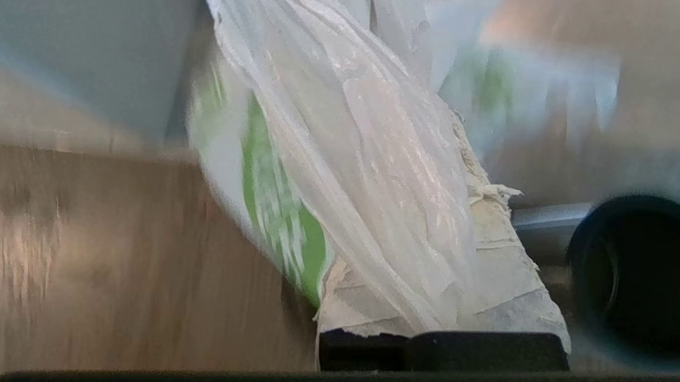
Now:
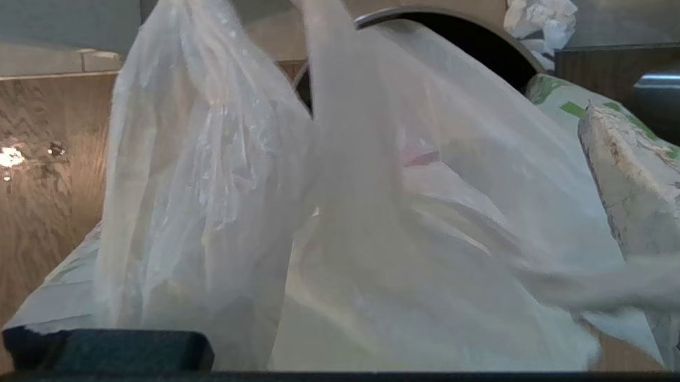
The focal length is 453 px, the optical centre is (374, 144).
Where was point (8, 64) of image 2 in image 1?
[43, 138]
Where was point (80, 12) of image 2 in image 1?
[141, 114]
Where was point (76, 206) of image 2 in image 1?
[59, 261]
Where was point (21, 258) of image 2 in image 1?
out of view
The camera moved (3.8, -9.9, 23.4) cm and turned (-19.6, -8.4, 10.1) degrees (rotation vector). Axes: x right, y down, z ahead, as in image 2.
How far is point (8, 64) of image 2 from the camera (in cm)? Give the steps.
Match in image 1: (43, 138)
Lens distortion: small
With the camera's turn undone = (43, 138) rotated by (19.6, 8.4, -10.1) degrees = (115, 36)
Shift in x = 115 − 8 = 107 px
Pixels from centre = 115 − 374 = -259 px
Depth = (focal length × move right − pixels from centre × move ahead) ÷ shift = (453 × 3.8 − (-259) × 23.4) ÷ 107 = (1721.4 − (-6060.6)) ÷ 107 = 7782 ÷ 107 = 72.7 cm
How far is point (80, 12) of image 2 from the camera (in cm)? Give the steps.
Match in image 1: (141, 114)
Lens distortion: small
With the camera's turn undone = (141, 114) rotated by (19.6, 8.4, -10.1) degrees = (192, -6)
Shift in x = 192 − 80 = 112 px
Pixels from centre = 192 − 374 = -182 px
Depth = (focal length × move right − pixels from centre × move ahead) ÷ shift = (453 × 3.8 − (-182) × 23.4) ÷ 112 = (1721.4 − (-4258.8)) ÷ 112 = 5980.2 ÷ 112 = 53.4 cm
